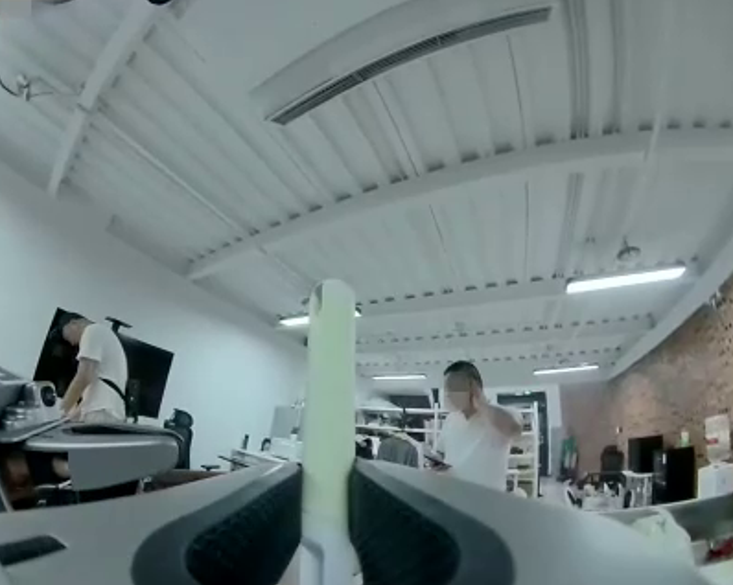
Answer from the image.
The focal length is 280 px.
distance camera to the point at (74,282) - 1.88 metres.
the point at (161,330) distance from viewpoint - 2.68 metres.
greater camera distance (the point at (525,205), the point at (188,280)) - The point at (188,280).
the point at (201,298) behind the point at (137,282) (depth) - 0.75 metres.
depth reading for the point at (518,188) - 1.92 metres.
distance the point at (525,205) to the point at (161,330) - 3.85 metres.
